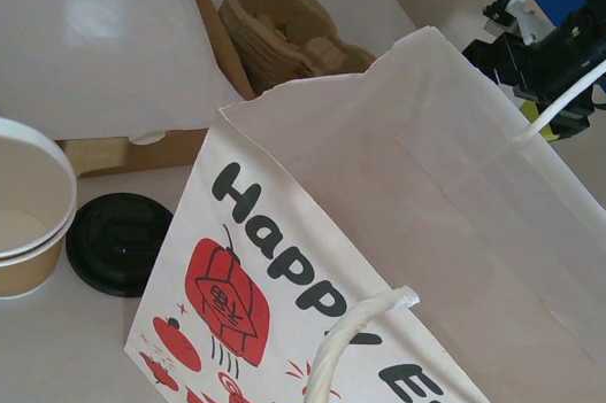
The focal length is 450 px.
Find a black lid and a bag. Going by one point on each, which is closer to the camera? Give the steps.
Black lid: at (116, 233), depth ≈ 34.3 cm
Bag: at (398, 156), depth ≈ 22.6 cm
Comparison: 22.6 < 34.3
Closer: bag
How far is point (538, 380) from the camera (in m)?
0.24
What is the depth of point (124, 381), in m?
0.32
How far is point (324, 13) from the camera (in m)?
0.47
